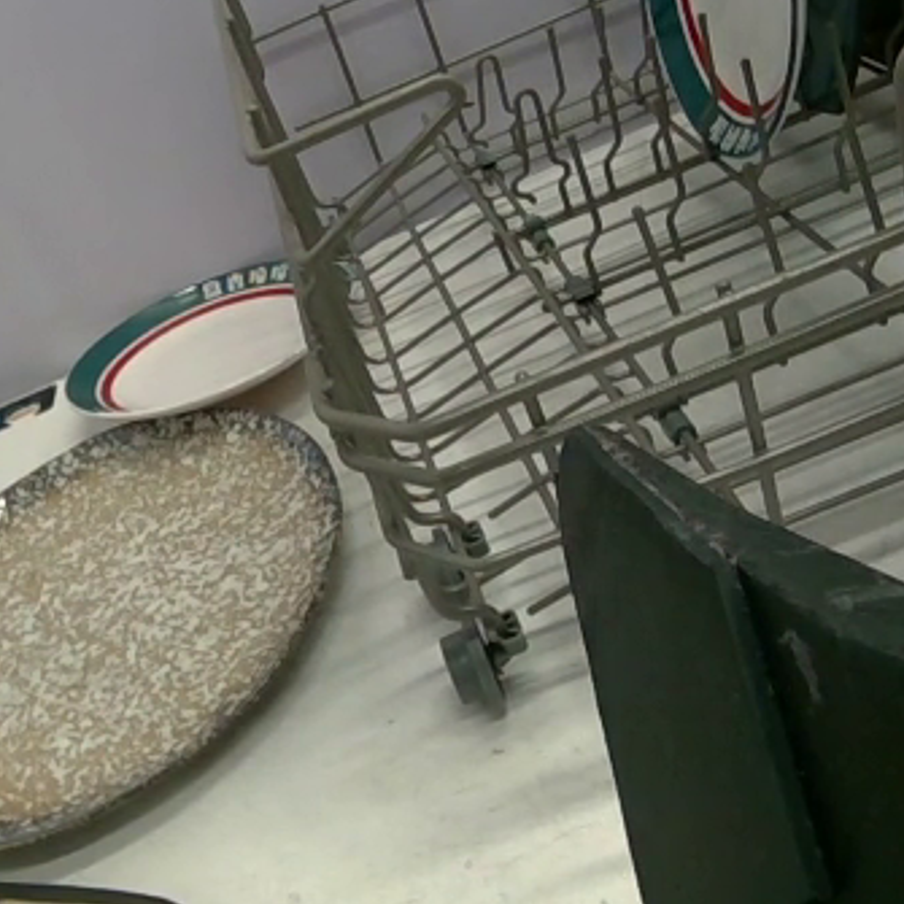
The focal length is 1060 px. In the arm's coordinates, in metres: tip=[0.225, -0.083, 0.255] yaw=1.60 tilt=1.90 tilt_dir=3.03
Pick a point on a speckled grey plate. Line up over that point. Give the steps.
Speckled grey plate: at (144, 584)
Spot straight below the gripper: below the picture
Error right in the picture ≈ -0.181 m
Error up in the picture ≈ 0.277 m
Picture right, in the arm's axes = (cos(yaw), sin(yaw)) = (cos(1.60), sin(1.60)) = (-0.029, 1.000)
Picture up, in the arm's axes = (-sin(yaw), cos(yaw)) = (-1.000, -0.029)
Move = error right × picture right + error up × picture up = -0.181 × (-0.029, 1.000) + 0.277 × (-1.000, -0.029) = (-0.272, -0.189) m
Goal = tip + move = (0.225, -0.083) + (-0.272, -0.189) = (-0.047, -0.272) m
Distance to move = √((-0.272)² + (-0.189)²) = 0.331 m
Lined up before the move (within 0.02 m)? 0.331 ≥ 0.02, so no
